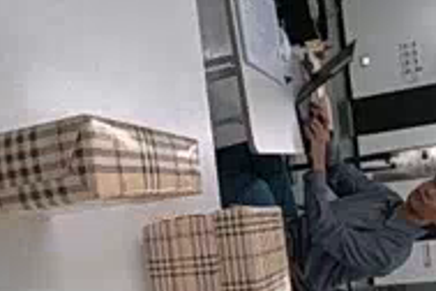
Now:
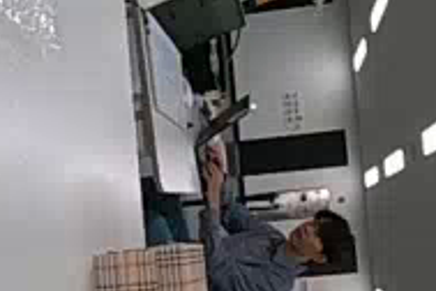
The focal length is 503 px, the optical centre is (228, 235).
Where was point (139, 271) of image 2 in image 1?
[194, 242]
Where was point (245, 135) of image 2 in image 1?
[358, 92]
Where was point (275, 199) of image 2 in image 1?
[392, 158]
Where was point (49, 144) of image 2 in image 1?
[76, 93]
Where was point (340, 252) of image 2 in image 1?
out of view
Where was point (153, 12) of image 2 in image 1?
out of view
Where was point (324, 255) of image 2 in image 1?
out of view
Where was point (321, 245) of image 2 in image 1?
out of view
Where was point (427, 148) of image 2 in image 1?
out of view
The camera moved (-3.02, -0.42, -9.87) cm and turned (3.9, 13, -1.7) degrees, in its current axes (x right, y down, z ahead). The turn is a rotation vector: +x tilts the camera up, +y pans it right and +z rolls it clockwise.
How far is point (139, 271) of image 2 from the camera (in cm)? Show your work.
Same point in image 1: (194, 242)
Lens distortion: small
With the camera's turn undone = (194, 242) rotated by (-3.9, -13, 1.7) degrees = (74, 275)
Parallax in x = 74 - 139 = -65 px
Pixels from centre = 74 - 228 = -154 px
Depth = (focal length · move right - pixels from centre · move ahead) / parallax = (503 · (-3.02) - (-154) · (-9.87)) / (-65) = (-1519.06 - 1519.98) / (-65) = -3039.04 / (-65) = 46.8 cm
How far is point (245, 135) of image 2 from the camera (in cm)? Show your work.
Same point in image 1: (358, 92)
Lens distortion: small
With the camera's turn undone = (358, 92) rotated by (-3.9, -13, 1.7) degrees = (243, 134)
Parallax in x = 243 - 245 = -2 px, too small to triangulate
Depth by eye ≈ 813.1 cm
